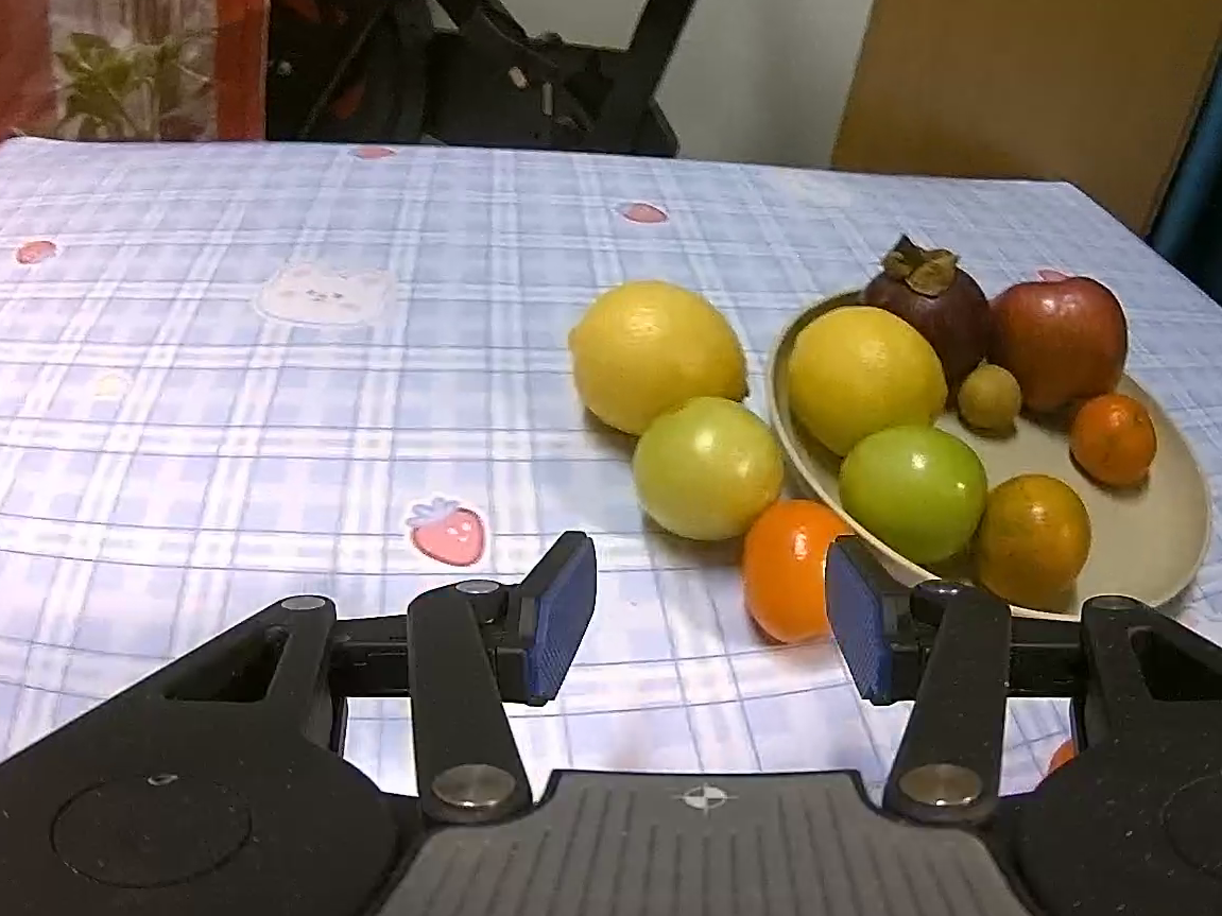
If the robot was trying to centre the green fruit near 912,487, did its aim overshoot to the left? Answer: yes
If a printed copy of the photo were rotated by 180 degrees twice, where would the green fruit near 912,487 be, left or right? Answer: right
